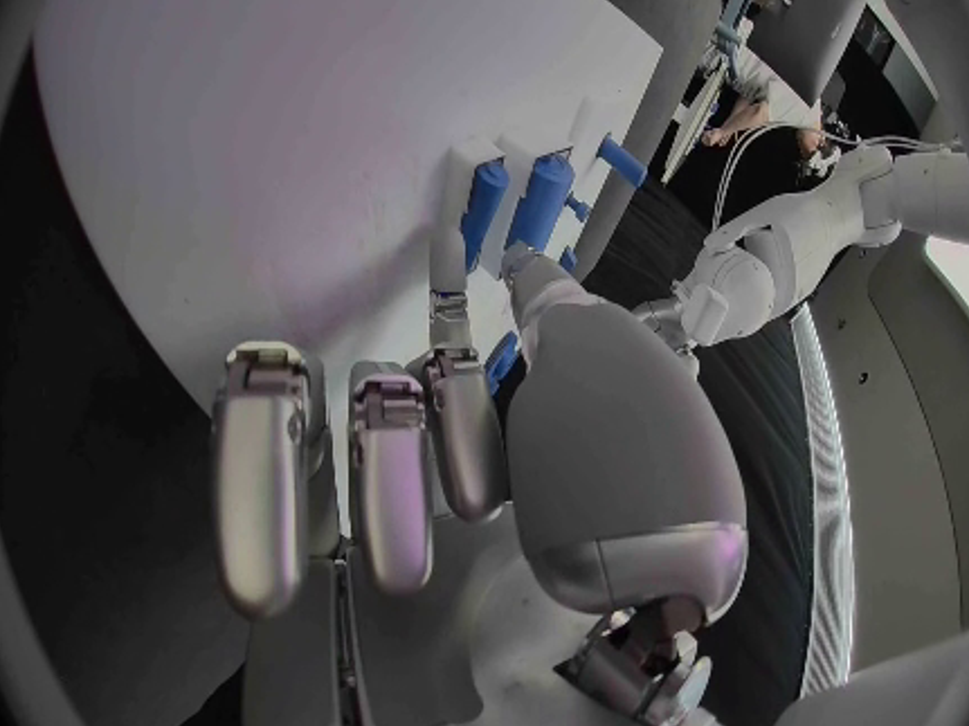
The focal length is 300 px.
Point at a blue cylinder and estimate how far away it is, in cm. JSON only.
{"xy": [551, 180], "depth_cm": 13.5}
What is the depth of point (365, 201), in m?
0.093
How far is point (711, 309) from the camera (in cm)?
27.5
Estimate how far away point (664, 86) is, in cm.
33.8
